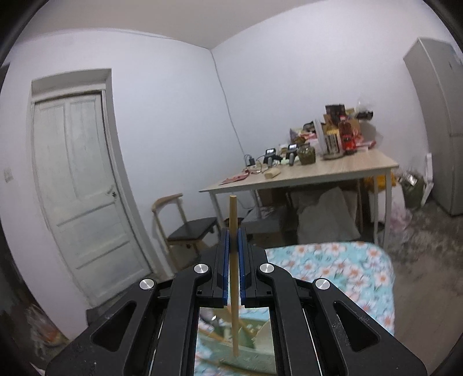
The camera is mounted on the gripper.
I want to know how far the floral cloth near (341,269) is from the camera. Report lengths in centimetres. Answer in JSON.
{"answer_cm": 43.0}
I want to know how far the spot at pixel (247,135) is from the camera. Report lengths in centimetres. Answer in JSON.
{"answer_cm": 242.0}
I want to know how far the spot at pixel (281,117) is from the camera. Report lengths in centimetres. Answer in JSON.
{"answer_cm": 205.7}
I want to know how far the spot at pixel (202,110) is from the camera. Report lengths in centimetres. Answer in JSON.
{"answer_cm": 205.3}
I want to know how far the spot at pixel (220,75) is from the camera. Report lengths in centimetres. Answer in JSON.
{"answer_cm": 233.1}
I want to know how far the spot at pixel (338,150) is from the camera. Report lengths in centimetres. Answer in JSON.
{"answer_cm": 106.3}
